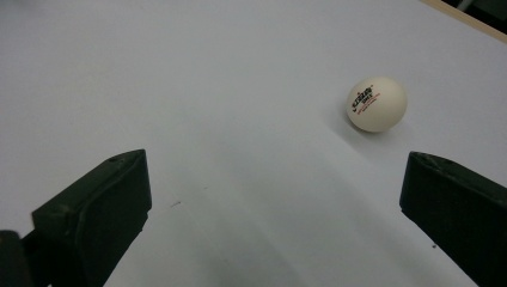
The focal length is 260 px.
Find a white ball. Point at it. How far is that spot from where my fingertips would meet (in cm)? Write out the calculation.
Where the fingertips would meet: pixel (273, 158), depth ≈ 11.2 cm
White ball: pixel (377, 96), depth ≈ 16.9 cm
Forward = object depth - fingertip depth = 16.9 - 11.2 = 5.7 cm
Right of the fingertips ≈ 7.2 cm
Down from the fingertips ≈ -3.7 cm
Total distance = √(forward² + right² + down²) = √(5.7² + 7.2² + (-3.7)²) = 9.9 cm
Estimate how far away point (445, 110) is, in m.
0.221
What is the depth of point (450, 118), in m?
0.216
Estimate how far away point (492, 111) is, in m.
0.227
